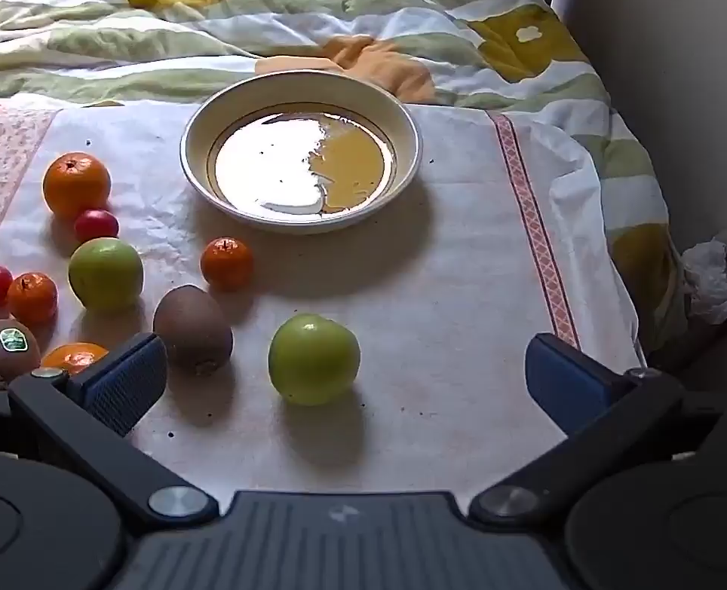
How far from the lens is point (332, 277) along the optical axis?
400mm

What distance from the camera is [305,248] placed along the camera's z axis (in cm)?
41.2

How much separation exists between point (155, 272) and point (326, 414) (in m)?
0.164

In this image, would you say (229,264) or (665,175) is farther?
(665,175)

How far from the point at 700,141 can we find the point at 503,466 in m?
0.819

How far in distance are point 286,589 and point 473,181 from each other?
0.445m

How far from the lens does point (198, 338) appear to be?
1.072 feet

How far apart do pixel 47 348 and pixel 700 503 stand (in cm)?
38.8

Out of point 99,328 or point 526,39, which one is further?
point 526,39

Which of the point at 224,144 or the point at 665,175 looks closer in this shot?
the point at 224,144

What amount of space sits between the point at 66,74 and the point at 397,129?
68.8cm

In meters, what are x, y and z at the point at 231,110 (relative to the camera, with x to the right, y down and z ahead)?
(-0.117, -0.163, 0.472)

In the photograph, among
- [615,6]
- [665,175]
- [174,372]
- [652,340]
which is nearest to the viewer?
[174,372]

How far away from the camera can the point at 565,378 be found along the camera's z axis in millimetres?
114

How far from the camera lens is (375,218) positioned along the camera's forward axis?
43.5 cm

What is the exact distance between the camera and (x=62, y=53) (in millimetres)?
829

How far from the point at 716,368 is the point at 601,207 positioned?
63.4 centimetres

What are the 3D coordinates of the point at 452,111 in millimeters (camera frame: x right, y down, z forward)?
(87, -176, 520)

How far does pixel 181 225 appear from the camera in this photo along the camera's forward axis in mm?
418

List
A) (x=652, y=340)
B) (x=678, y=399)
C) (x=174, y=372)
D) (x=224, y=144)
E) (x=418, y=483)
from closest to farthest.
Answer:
1. (x=678, y=399)
2. (x=418, y=483)
3. (x=174, y=372)
4. (x=224, y=144)
5. (x=652, y=340)

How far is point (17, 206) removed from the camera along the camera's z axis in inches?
16.35

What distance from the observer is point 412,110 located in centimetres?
51.6

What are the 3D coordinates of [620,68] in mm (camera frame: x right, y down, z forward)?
(578, -480, 1079)
